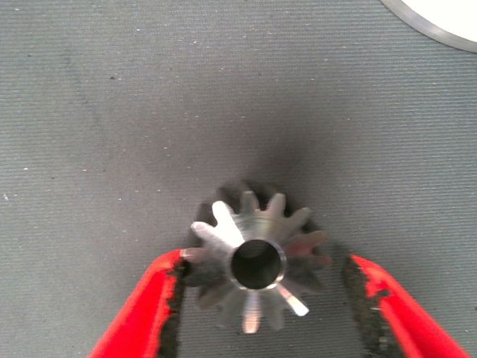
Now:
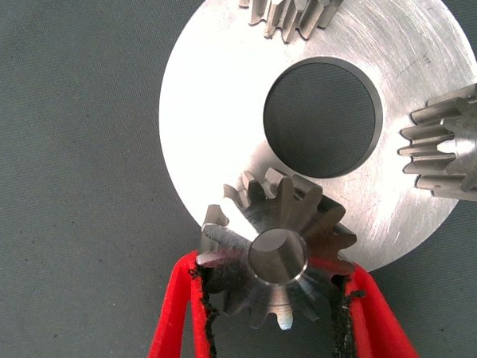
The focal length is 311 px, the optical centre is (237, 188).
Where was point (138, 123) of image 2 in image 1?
out of view
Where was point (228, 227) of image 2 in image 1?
moved
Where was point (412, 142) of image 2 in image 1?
out of view
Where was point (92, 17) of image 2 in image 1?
out of view
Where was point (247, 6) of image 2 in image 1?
out of view
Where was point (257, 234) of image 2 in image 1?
moved
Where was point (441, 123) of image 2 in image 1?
out of view
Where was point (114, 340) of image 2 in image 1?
[192, 94]
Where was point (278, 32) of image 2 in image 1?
out of view
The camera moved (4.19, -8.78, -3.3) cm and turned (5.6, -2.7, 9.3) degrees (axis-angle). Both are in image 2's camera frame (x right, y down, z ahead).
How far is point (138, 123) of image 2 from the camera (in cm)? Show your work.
Same point in image 1: out of view, so can't triangulate
Depth ≈ 13.3 cm
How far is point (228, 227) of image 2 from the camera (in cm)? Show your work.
Same point in image 1: it moved, so can't triangulate
Depth ≈ 7.9 cm
